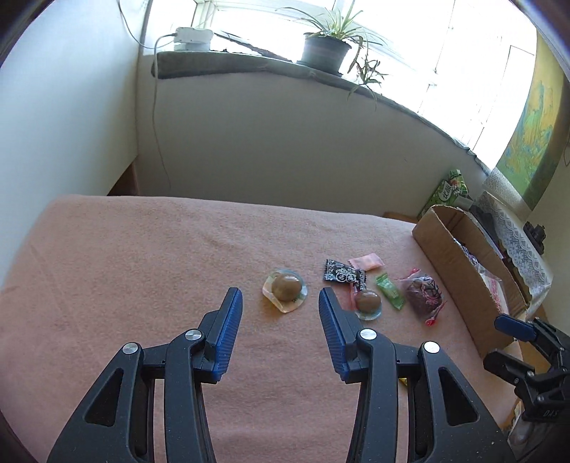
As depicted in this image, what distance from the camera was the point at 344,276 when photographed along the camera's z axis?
8.84 inches

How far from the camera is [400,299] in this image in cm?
22.6

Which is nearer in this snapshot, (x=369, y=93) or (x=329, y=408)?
(x=329, y=408)

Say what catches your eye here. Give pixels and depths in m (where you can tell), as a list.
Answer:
- potted plant (326, 46)
- dark red-tied bag (424, 294): 0.207 m
- green candy (391, 291): 0.228 m
- pink packet (367, 261): 0.255 m
- black packet (343, 275): 0.225 m

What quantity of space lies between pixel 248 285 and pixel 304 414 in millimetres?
126

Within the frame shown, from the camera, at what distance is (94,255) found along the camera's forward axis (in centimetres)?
16.8

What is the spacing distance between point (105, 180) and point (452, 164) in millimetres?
1237

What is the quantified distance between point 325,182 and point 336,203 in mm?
113

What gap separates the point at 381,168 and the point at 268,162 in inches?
15.98

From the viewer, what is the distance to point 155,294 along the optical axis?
16.7cm

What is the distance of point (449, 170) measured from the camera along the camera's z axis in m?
0.732

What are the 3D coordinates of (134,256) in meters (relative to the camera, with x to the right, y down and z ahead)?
(-0.148, 0.020, 0.185)

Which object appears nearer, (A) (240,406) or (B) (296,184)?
(A) (240,406)

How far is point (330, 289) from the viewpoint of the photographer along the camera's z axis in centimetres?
11.4

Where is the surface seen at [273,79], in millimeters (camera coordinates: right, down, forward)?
(-20, -405, 461)

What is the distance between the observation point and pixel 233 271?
0.206 metres

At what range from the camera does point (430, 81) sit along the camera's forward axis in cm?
102.6

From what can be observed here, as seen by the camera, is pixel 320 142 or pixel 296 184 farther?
pixel 296 184
